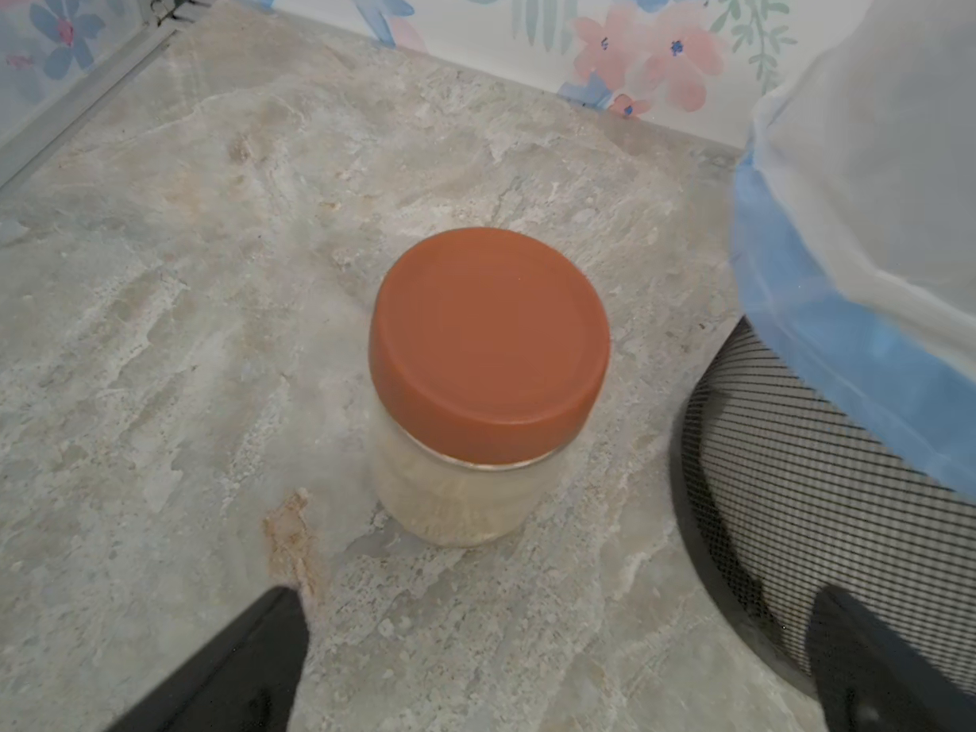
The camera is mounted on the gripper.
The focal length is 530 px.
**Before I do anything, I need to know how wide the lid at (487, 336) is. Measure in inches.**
It's about 3.0 inches across.

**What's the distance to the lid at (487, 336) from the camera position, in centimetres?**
17.4 centimetres from the camera.

